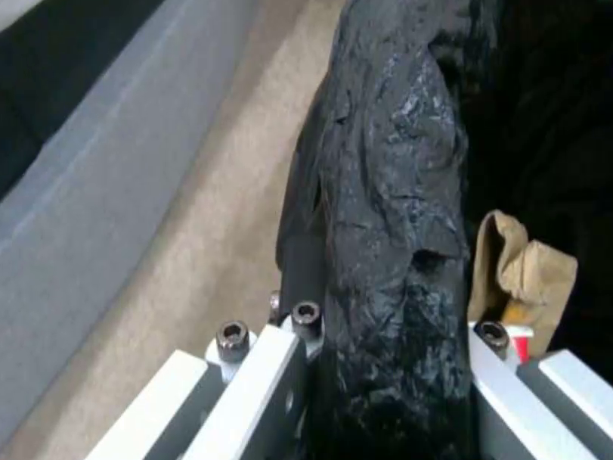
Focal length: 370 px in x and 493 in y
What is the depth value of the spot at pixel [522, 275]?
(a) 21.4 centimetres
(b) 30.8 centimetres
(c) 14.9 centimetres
a

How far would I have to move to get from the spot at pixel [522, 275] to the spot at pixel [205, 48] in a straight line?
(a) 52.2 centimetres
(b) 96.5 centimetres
a

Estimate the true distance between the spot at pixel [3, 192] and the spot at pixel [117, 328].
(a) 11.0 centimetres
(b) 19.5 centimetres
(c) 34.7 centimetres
b

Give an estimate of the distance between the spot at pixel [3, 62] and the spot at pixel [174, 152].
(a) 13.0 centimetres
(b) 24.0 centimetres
b

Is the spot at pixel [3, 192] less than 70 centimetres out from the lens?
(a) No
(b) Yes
b

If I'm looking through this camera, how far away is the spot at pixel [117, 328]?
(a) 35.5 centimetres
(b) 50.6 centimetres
b

